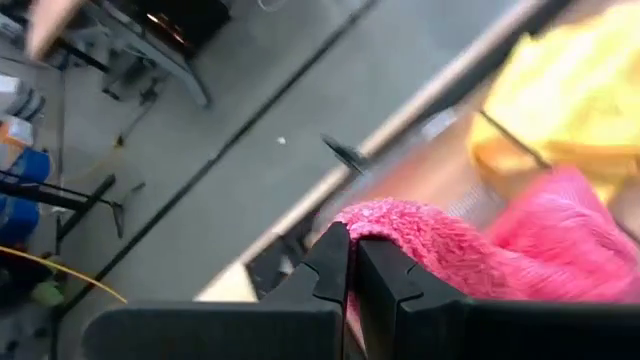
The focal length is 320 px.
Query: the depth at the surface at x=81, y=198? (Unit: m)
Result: 2.838 m.
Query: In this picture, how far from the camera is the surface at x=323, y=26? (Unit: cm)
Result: 189.6 cm.
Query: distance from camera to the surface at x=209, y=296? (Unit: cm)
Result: 41.9 cm.
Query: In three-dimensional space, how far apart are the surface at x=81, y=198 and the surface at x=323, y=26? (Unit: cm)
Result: 256.7 cm.
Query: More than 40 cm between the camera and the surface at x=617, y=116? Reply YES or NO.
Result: NO.
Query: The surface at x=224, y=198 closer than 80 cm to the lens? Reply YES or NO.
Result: NO.
